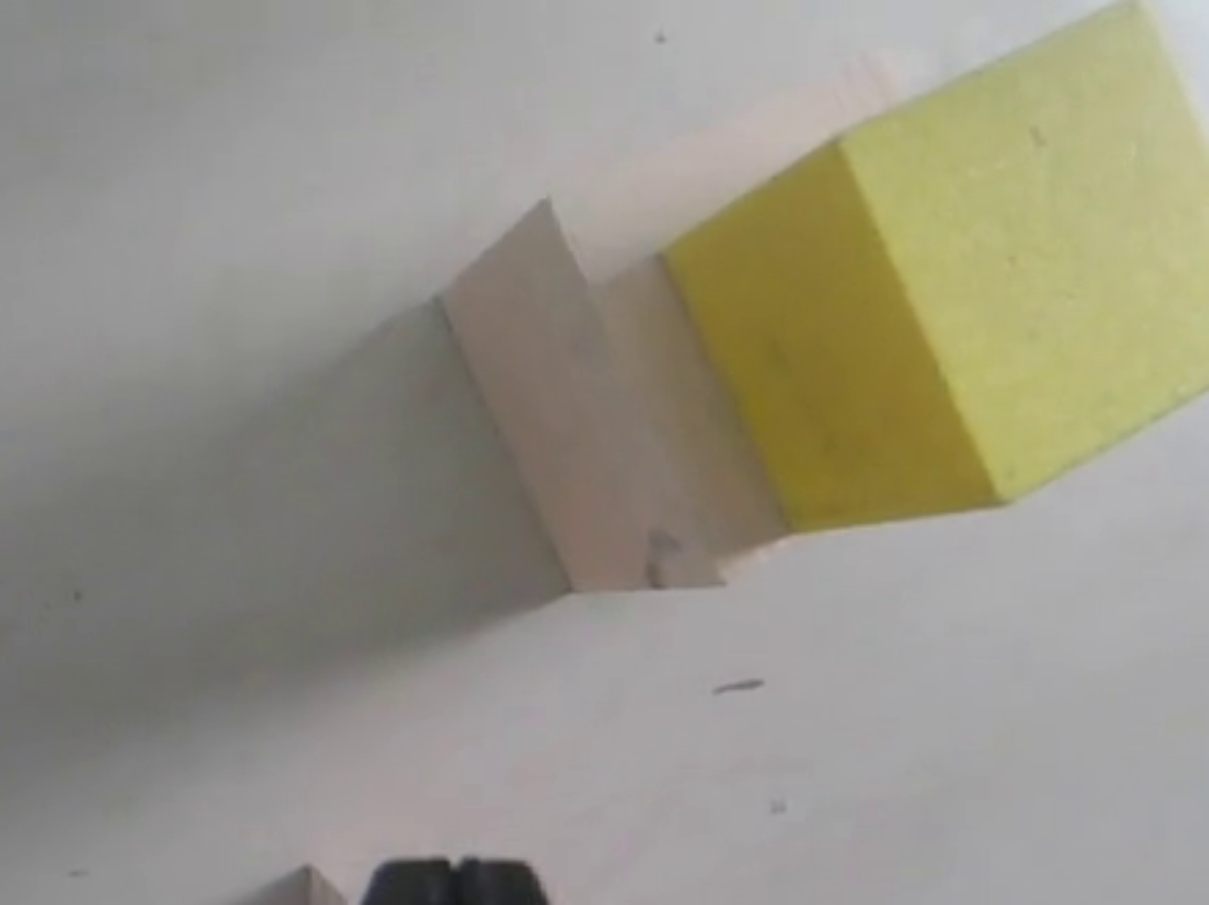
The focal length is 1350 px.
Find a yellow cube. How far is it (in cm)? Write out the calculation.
Position in the image: (1006, 274)
Edges: (895, 113), (1065, 469)
Span in the image = sqrt((1065 - 895)^2 + (469 - 113)^2) = 395 px
Physical span: about 5.8 cm
Depth = focal length * physical span / span in the image = 1350 * 5.8 / 395 = 19.8 cm
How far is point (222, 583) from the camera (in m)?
0.308
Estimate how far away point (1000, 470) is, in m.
0.200
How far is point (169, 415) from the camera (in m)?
0.305
